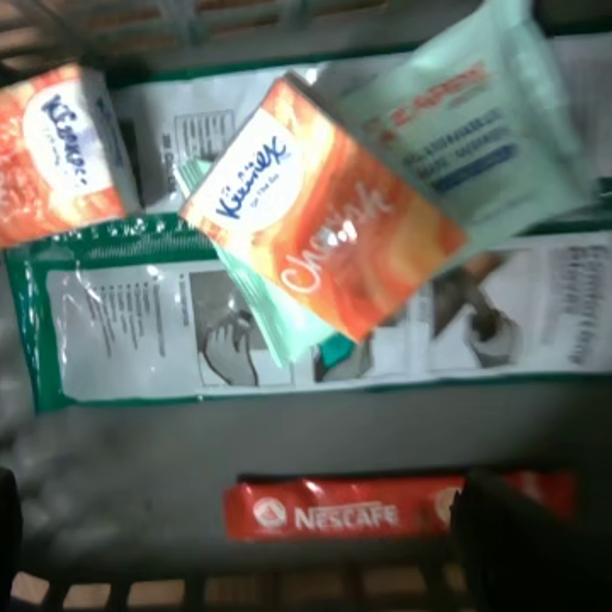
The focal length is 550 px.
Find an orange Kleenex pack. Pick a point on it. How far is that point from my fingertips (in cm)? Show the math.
Where the fingertips would meet: at (227, 502), depth ≈ 9.5 cm
Orange Kleenex pack: at (301, 204), depth ≈ 16.5 cm
Forward = object depth − fingertip depth = 16.5 − 9.5 = 7.0 cm
Right of the fingertips ≈ 2.2 cm
Down from the fingertips ≈ -6.4 cm
Straight-line distance = √(forward² + right² + down²) = √(7.0² + 2.2² + (-6.4)²) = 9.7 cm
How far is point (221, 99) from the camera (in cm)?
20.6
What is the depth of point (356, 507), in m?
0.252
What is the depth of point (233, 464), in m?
0.256
